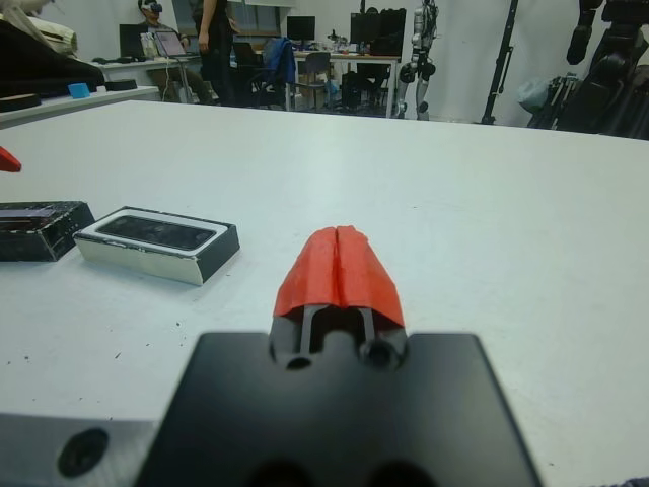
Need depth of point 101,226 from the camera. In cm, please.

approx. 22.3cm

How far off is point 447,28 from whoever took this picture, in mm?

approx. 2456mm

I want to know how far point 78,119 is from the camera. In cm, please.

approx. 63.1cm

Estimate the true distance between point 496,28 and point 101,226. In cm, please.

approx. 312.0cm

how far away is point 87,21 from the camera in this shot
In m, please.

approx. 1.861m

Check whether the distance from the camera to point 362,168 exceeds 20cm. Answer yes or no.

yes

